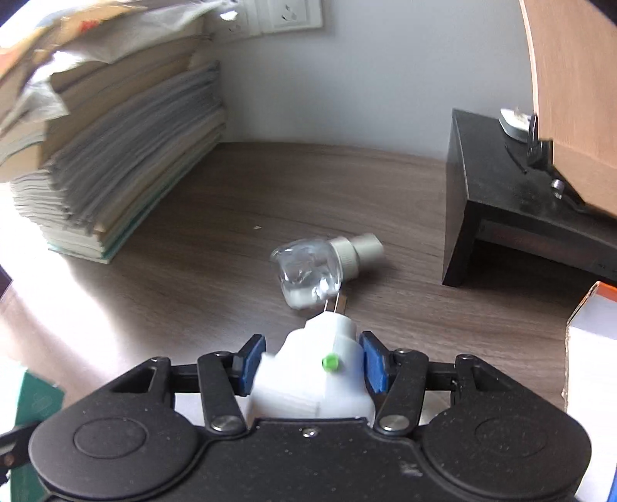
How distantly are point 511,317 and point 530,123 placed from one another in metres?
0.14

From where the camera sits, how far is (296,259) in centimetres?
19.0

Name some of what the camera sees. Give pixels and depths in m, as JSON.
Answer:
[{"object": "stand", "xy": [513, 201], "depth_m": 0.137}, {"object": "bottle", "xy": [312, 270], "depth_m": 0.184}]

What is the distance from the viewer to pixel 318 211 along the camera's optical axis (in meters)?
0.27

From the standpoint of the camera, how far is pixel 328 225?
252mm

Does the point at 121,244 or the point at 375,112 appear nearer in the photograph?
the point at 121,244

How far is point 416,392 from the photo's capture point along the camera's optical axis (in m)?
0.07

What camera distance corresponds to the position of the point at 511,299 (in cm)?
17.8

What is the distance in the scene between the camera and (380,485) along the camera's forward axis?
4.0cm

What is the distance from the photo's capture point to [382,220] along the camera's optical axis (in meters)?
0.25

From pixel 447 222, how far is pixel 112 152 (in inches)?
12.87

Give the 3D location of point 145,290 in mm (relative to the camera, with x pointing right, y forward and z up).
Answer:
(-144, 224, -18)

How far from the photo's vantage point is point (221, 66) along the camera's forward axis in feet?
1.09

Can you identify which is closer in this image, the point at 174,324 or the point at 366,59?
the point at 174,324

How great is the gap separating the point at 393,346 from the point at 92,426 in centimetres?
16.3

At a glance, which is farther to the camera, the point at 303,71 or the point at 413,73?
the point at 303,71

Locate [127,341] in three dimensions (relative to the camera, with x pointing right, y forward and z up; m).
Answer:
(-0.144, 0.190, -0.057)

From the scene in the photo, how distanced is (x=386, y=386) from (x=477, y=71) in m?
0.34
